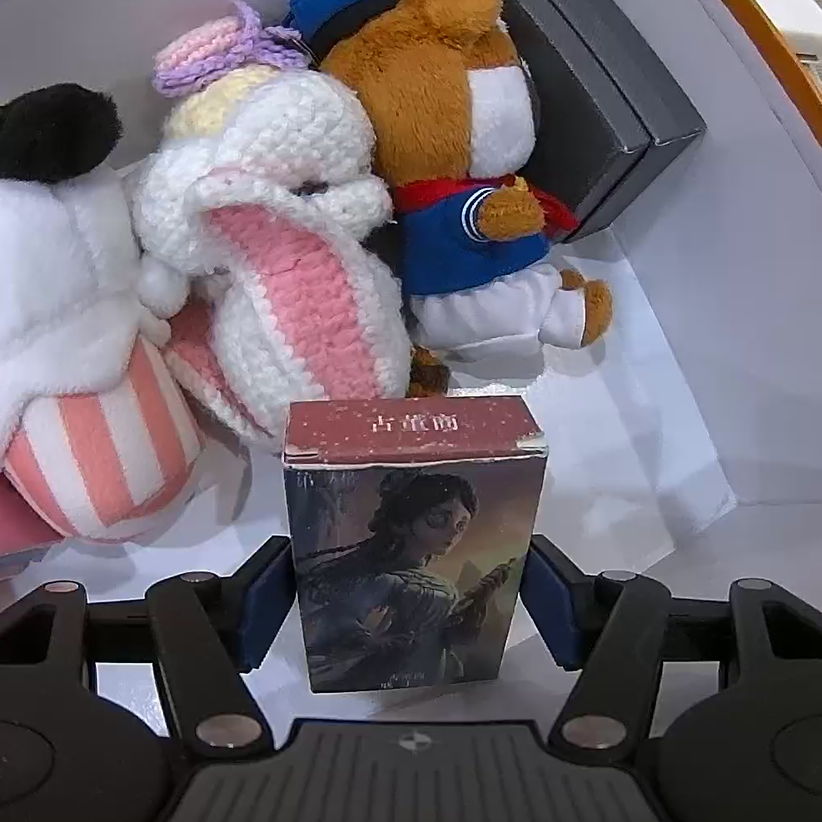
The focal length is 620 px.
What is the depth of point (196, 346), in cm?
16.7
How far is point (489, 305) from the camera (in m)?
0.182
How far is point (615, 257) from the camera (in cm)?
21.9
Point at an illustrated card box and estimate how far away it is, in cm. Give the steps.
Position in the image: (411, 501)
Endpoints: (293, 548), (529, 539)
Size in the image = √((529 − 293)² + (548 − 539)²) = 236 px
Actual size ≈ 4.7 cm
Depth = focal length × actual size ÷ size in the image = 620 × 4.7 ÷ 236 = 12.3 cm
